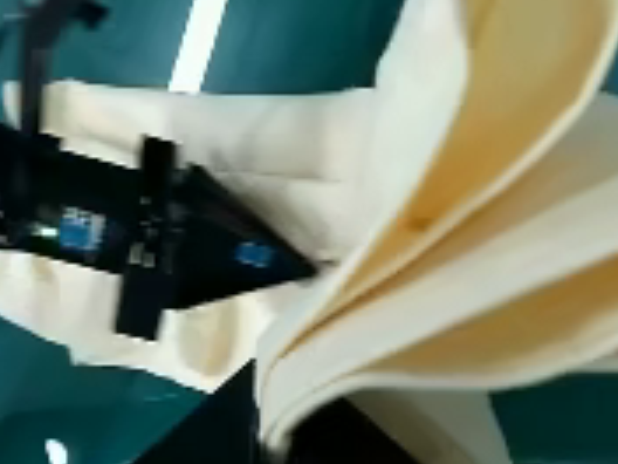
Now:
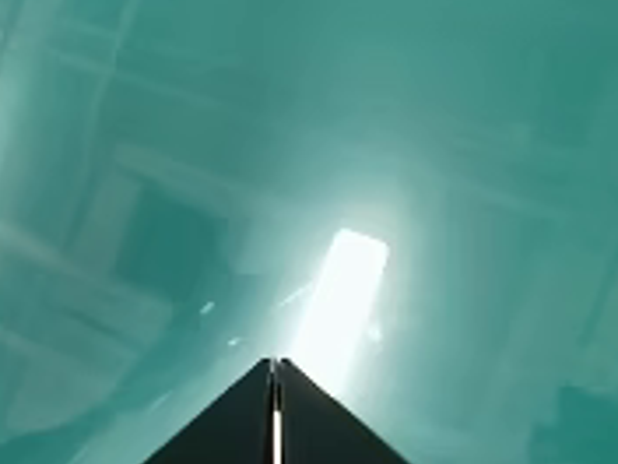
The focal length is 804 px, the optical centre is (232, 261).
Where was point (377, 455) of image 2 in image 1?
on the gripper
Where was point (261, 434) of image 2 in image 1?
on the gripper
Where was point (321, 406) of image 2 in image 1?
on the gripper
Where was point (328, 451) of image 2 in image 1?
on the gripper
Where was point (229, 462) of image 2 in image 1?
on the gripper
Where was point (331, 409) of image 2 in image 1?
on the gripper
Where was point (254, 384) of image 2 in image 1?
on the gripper
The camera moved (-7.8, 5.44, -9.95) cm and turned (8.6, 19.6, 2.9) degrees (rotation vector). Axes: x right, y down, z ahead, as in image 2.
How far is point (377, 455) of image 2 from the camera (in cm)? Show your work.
In image 1: it moves with the camera, so can't triangulate
Depth by eye ≈ 12.1 cm
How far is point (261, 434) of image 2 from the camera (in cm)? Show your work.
In image 1: it moves with the camera, so can't triangulate
Depth by eye ≈ 13.3 cm
